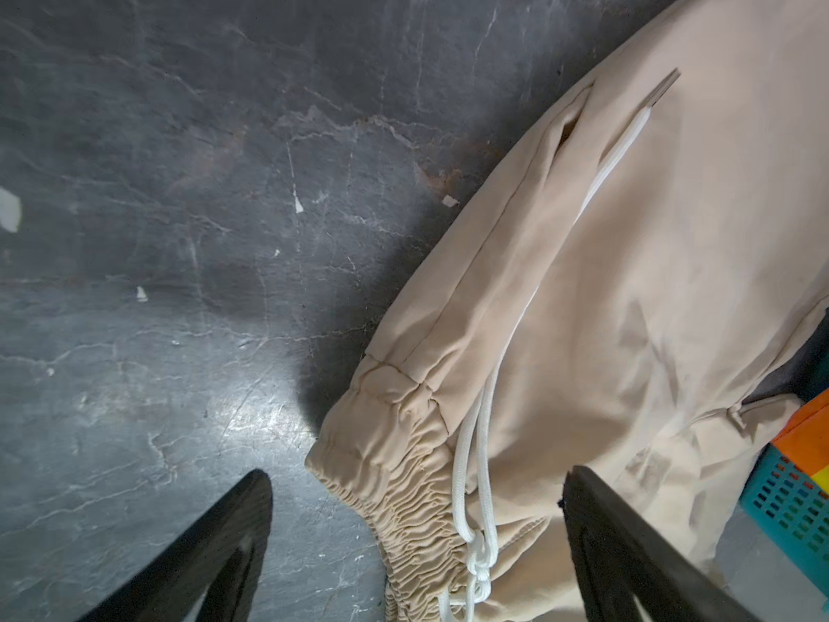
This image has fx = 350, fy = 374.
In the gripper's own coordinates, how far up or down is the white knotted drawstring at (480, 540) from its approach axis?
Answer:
0.071 metres down
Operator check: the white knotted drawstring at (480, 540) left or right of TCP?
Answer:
right
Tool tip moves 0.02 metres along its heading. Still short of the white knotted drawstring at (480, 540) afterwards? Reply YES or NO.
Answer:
YES
